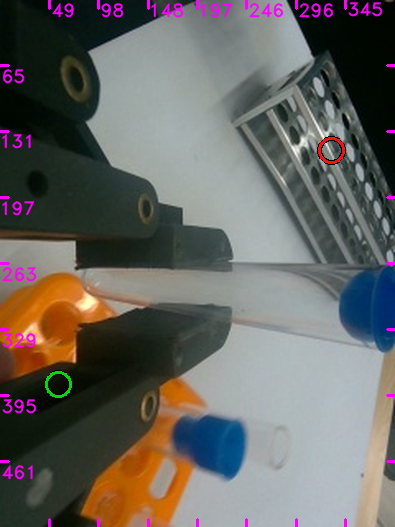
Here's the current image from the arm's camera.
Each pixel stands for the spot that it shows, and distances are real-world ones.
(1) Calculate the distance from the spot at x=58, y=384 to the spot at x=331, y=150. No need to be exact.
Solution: 0.32 metres
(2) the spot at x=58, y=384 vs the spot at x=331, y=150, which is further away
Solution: The spot at x=331, y=150
